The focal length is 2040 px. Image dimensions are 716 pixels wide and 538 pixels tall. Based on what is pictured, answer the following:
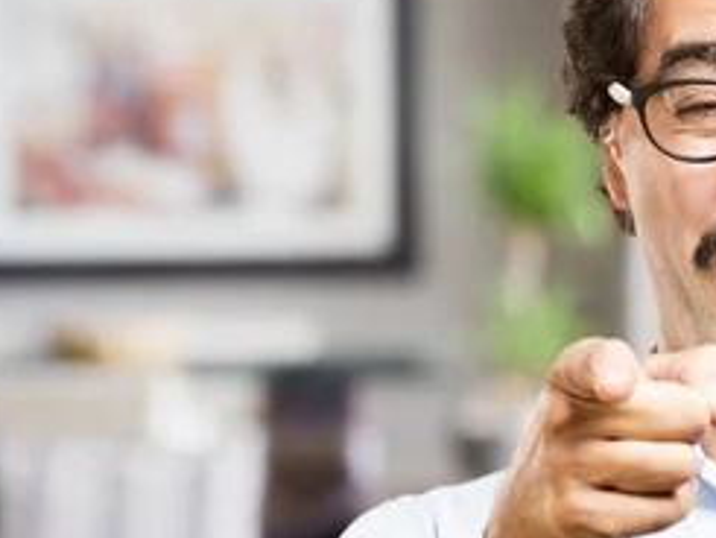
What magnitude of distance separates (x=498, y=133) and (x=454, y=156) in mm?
839

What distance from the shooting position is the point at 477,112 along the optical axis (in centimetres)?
862

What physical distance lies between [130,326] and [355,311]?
1114 mm

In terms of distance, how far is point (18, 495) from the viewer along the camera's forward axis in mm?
4657

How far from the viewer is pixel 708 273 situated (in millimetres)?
1108

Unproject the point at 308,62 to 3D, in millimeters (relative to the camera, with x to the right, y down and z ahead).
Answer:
(-213, -892, 8872)

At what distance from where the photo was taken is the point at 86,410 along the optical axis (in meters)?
5.62

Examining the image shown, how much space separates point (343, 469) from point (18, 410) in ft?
4.32

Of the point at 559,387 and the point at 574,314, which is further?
the point at 574,314

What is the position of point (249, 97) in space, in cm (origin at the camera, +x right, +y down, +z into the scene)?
(-46, -74, 888)

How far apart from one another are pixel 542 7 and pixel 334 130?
3.44 ft

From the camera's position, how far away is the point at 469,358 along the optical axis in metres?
8.83

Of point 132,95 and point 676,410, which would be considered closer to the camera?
point 676,410

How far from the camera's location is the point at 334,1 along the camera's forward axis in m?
8.84

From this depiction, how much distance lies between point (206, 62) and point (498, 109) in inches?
54.1

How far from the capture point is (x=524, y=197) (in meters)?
8.04

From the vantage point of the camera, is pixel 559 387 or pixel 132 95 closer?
pixel 559 387

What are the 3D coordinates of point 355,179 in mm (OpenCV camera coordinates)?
(-11, -386, 8854)

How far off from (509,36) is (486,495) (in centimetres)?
767

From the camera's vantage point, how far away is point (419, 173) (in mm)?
8869

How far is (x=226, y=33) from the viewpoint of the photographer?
8.86 m
